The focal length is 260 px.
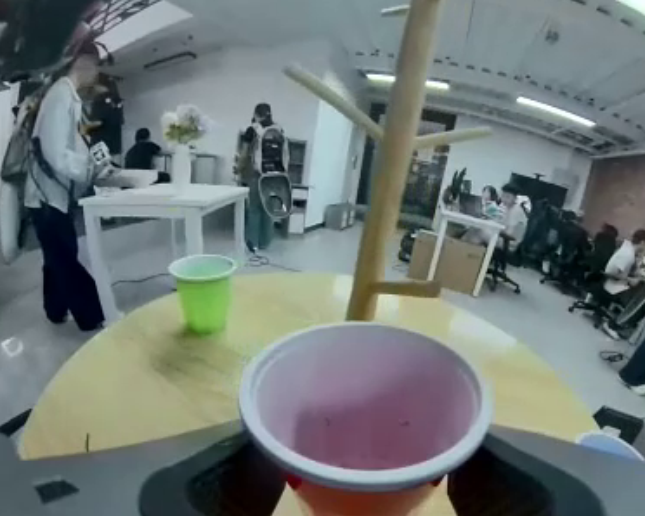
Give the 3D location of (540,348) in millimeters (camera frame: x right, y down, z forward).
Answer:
(1748, 706, 1594)

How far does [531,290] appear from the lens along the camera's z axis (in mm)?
2899

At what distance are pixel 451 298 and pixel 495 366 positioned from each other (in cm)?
230.3

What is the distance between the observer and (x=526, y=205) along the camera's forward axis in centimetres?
326.2

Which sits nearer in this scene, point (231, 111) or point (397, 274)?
point (397, 274)

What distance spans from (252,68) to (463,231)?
3987 millimetres

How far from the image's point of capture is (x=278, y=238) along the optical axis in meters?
3.602

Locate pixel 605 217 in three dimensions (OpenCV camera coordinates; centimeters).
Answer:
(498.0, -93.4, 311.3)

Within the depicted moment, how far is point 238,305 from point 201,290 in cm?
10.6

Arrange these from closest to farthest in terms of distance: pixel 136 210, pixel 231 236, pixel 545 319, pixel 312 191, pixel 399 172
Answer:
pixel 399 172, pixel 136 210, pixel 545 319, pixel 231 236, pixel 312 191

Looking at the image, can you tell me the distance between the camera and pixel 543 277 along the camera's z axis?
3.426 m

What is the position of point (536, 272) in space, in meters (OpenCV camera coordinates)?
(3.865, 0.171, 3.822)

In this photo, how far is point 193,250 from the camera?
3.525ft

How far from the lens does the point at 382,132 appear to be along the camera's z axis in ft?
0.498

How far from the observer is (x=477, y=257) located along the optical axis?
233.3 centimetres

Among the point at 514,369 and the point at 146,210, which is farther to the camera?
the point at 146,210

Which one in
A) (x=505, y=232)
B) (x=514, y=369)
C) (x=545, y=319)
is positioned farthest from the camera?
(x=505, y=232)

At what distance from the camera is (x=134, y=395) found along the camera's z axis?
0.203 m

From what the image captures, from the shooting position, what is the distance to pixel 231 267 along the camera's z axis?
12.19 inches

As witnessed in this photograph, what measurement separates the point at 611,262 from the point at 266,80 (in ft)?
17.080

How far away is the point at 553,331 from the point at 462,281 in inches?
42.05

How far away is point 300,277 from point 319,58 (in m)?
4.033
